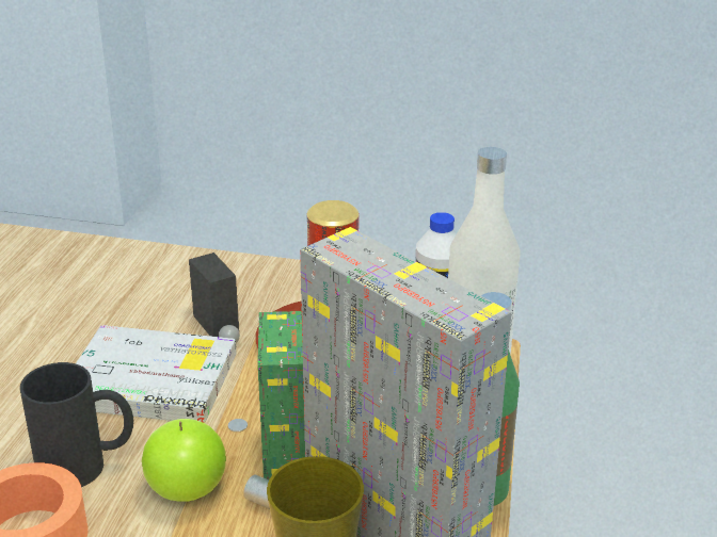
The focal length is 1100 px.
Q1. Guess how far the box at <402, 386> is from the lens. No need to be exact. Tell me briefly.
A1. That's 91 centimeters.

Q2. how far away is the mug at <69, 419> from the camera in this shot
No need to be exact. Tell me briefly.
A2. Maybe 109 centimeters.

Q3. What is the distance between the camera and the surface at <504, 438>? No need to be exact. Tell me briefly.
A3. Maybe 107 centimeters.

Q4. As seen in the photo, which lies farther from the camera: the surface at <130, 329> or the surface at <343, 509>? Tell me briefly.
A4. The surface at <130, 329>, it's more distant.

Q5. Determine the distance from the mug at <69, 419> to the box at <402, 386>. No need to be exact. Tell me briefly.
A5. Close to 38 centimeters.

